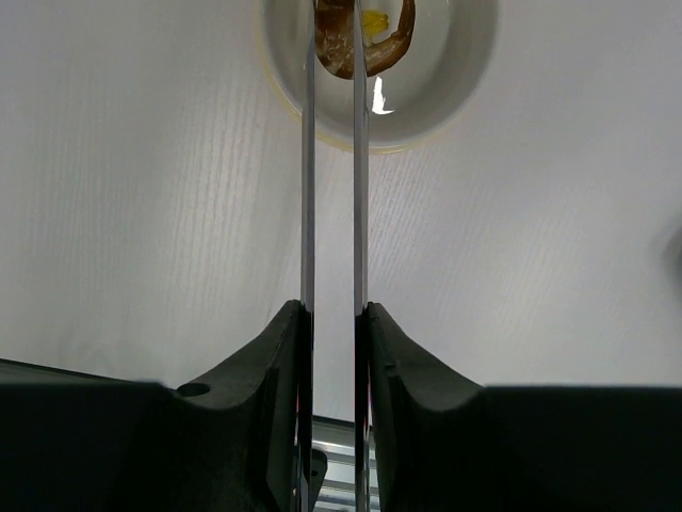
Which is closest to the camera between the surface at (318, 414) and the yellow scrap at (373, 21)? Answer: The yellow scrap at (373, 21)
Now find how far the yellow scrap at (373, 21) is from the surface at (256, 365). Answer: 19.8 centimeters
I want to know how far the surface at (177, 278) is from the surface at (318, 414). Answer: 14.8 centimeters
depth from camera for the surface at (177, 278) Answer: 27.4 centimeters
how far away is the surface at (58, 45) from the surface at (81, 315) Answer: 16.6 centimeters
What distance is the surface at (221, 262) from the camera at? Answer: 27.2 centimeters
